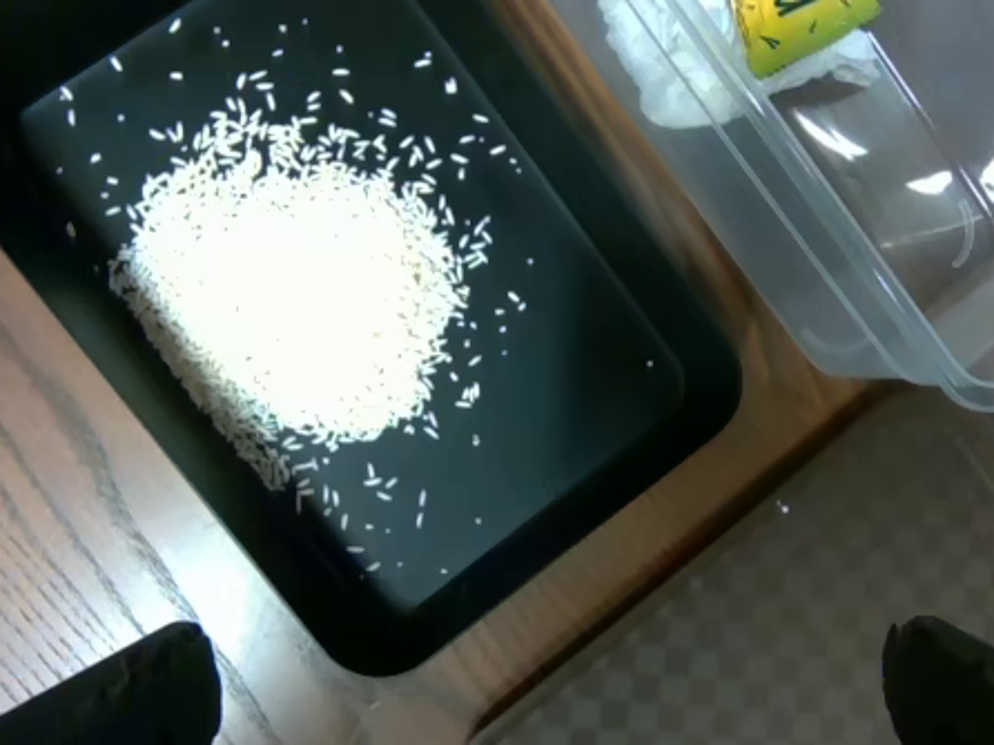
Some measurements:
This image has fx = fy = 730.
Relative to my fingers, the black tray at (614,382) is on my right.
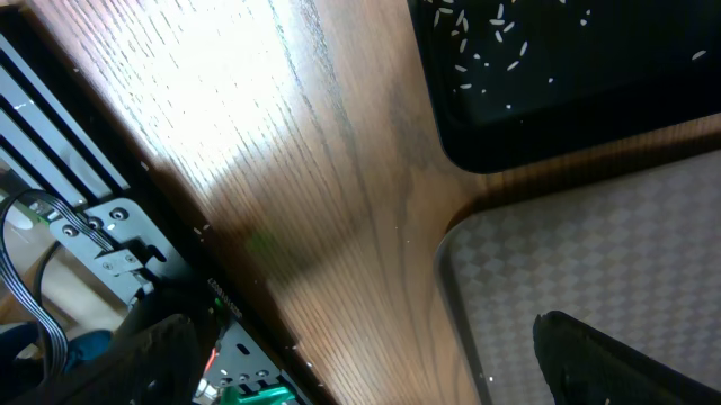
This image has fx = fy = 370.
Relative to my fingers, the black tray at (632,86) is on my right.
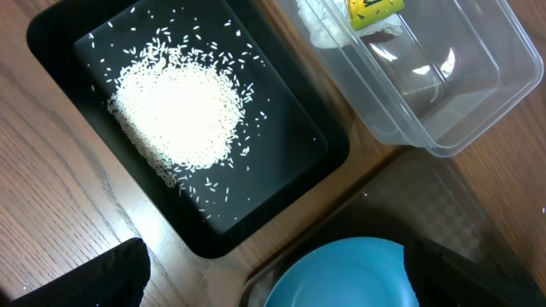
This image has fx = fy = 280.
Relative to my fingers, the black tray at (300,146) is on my right.
